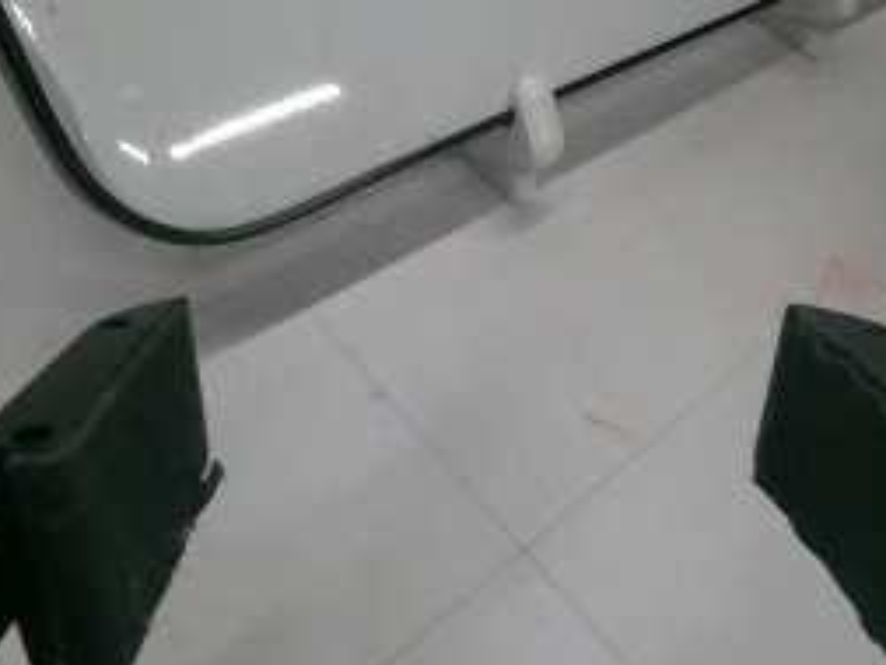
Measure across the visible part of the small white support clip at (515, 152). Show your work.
True span ≈ 2.8 cm
Endpoints: (491, 180), (556, 106)
Span in the image = √((556 - 491)² + (180 - 106)²) = 98 px
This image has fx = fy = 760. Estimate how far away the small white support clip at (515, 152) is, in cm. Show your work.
Distance from the camera = focal length × true span / span in the image = 760 × 2.8 / 98 = 21.7 cm
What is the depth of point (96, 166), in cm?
14.3
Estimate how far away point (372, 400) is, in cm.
17.9
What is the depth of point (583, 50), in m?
0.21
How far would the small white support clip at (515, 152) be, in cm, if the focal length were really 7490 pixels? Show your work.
Distance from the camera = focal length × true span / span in the image = 7490 × 2.8 / 98 = 214.0 cm
